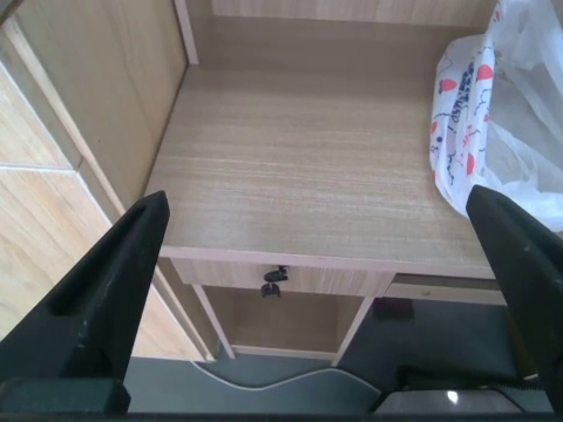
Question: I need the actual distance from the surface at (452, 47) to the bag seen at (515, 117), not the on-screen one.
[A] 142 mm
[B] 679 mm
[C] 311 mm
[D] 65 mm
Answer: [A]

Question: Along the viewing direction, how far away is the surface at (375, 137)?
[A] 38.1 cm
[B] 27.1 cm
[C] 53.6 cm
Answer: [C]

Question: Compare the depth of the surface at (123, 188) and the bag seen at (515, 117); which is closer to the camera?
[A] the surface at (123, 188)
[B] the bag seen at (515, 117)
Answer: [A]

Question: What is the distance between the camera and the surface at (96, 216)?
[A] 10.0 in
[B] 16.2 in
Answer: [B]

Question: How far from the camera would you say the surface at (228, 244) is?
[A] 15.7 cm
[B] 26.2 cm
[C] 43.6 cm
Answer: [C]

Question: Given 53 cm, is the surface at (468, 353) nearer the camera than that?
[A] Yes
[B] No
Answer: [B]

